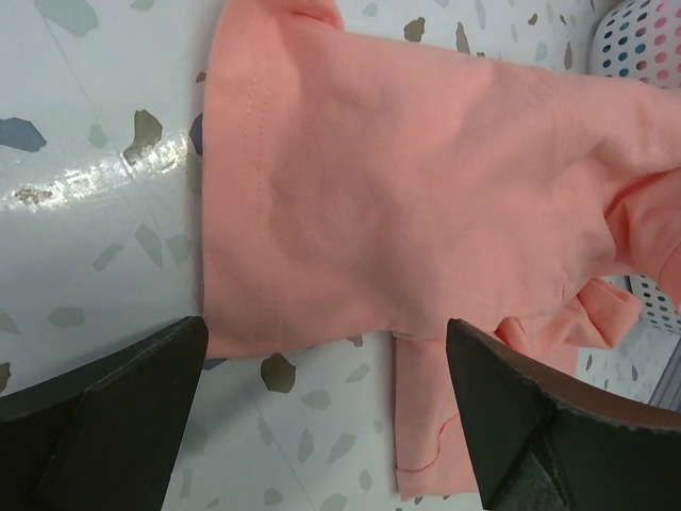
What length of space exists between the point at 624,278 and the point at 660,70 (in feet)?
0.61

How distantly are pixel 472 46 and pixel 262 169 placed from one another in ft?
0.56

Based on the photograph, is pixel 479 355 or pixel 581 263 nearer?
pixel 479 355

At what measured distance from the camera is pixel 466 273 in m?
0.18

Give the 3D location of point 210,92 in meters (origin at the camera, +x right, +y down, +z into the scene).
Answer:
(-0.047, -0.058, 0.143)

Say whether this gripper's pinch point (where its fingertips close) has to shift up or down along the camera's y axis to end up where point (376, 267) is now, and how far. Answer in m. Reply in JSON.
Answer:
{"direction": "up", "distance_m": 0.021}

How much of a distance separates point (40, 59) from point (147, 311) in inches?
3.27

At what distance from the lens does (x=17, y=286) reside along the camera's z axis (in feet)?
0.39

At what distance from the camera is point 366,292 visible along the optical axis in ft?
0.56

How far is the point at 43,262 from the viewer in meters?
0.12

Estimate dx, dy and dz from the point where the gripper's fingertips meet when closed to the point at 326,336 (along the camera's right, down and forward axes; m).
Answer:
(-0.001, 0.008, 0.024)

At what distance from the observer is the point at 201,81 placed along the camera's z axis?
0.15m

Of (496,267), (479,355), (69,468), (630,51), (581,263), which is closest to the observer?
(69,468)

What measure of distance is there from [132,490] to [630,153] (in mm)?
222

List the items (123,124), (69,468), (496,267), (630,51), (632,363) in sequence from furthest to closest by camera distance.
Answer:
(632,363) → (630,51) → (496,267) → (123,124) → (69,468)

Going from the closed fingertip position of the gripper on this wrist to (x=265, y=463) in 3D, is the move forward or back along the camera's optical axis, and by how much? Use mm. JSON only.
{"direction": "forward", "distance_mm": 22}

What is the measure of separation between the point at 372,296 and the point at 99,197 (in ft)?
0.34

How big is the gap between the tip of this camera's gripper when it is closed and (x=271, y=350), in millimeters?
29

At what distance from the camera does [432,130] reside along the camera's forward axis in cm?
15.8

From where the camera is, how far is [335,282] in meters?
0.17

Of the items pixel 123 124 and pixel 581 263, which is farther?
pixel 581 263

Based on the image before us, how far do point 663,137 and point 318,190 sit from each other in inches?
6.22

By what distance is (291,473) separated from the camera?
0.582ft

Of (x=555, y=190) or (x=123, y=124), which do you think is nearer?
(x=123, y=124)

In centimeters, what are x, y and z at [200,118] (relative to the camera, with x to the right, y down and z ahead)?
(-5.4, -5.1, 15.1)

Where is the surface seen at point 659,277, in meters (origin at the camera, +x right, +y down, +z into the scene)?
(0.157, 0.009, 0.206)

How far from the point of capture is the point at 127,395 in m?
0.09
